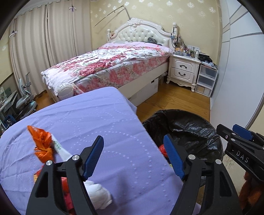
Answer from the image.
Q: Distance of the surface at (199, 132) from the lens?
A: 11.8 in.
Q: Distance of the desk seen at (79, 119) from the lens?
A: 9.1 in.
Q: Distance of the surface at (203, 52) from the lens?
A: 51.7 in.
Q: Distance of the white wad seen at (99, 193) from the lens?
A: 3.5 in.
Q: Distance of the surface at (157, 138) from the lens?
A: 13.7 in.
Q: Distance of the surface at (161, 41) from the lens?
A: 64.3 in.
